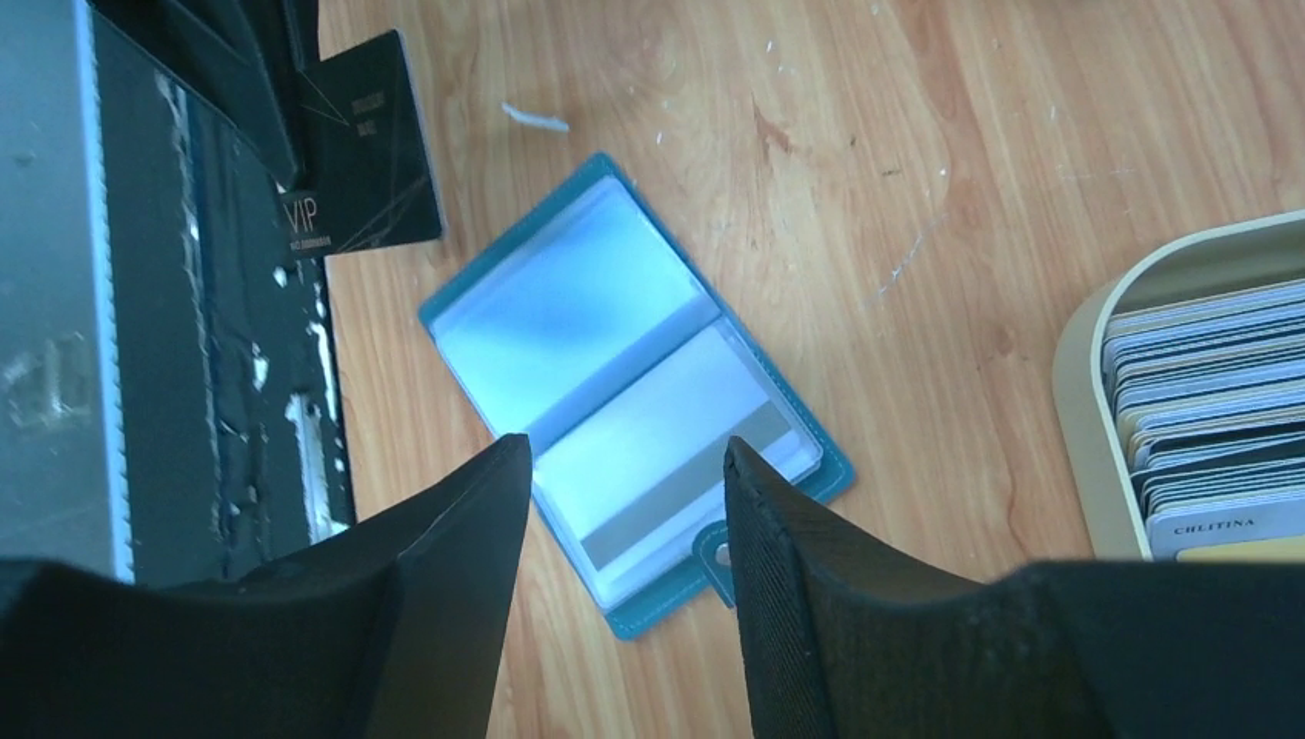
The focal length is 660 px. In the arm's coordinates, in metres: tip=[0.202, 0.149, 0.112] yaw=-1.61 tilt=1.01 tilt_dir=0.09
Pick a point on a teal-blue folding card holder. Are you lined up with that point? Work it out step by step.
Teal-blue folding card holder: at (600, 353)
Going straight down, the gripper lands at: (681, 453)
Error right in the picture ~ -0.030 m
Error up in the picture ~ 0.036 m
Picture right, in the arm's axes = (cos(yaw), sin(yaw)) = (cos(-1.61), sin(-1.61)) = (-0.039, -0.999)
Picture up, in the arm's axes = (-sin(yaw), cos(yaw)) = (0.999, -0.039)
Move = error right * picture right + error up * picture up = -0.030 * (-0.039, -0.999) + 0.036 * (0.999, -0.039) = (0.037, 0.029) m
Target = tip + move = (0.202, 0.149) + (0.037, 0.029) = (0.239, 0.178) m
Distance to move = sqrt(0.037**2 + 0.029**2) = 0.047 m
Lined up (within 0.02 m)? 0.047 >= 0.02, so no
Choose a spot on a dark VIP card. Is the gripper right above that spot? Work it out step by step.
Dark VIP card: at (365, 207)
Going straight down, the gripper lands at: (681, 453)
Error right in the picture ~ -0.084 m
Error up in the picture ~ 0.071 m
Picture right, in the arm's axes = (cos(yaw), sin(yaw)) = (cos(-1.61), sin(-1.61)) = (-0.039, -0.999)
Picture up, in the arm's axes = (-sin(yaw), cos(yaw)) = (0.999, -0.039)
Move = error right * picture right + error up * picture up = -0.084 * (-0.039, -0.999) + 0.071 * (0.999, -0.039) = (0.074, 0.081) m
Target = tip + move = (0.202, 0.149) + (0.074, 0.081) = (0.276, 0.230) m
Distance to move = sqrt(0.074**2 + 0.081**2) = 0.110 m
Lined up (within 0.02 m)? 0.110 >= 0.02, so no
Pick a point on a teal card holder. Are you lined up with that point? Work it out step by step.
Teal card holder: at (568, 376)
Going straight down, the gripper lands at: (681, 453)
Error right in the picture ~ -0.043 m
Error up in the picture ~ 0.028 m
Picture right, in the arm's axes = (cos(yaw), sin(yaw)) = (cos(-1.61), sin(-1.61)) = (-0.039, -0.999)
Picture up, in the arm's axes = (-sin(yaw), cos(yaw)) = (0.999, -0.039)
Move = error right * picture right + error up * picture up = -0.043 * (-0.039, -0.999) + 0.028 * (0.999, -0.039) = (0.030, 0.042) m
Target = tip + move = (0.202, 0.149) + (0.030, 0.042) = (0.232, 0.191) m
Distance to move = sqrt(0.030**2 + 0.042**2) = 0.052 m
Lined up (within 0.02 m)? 0.052 >= 0.02, so no
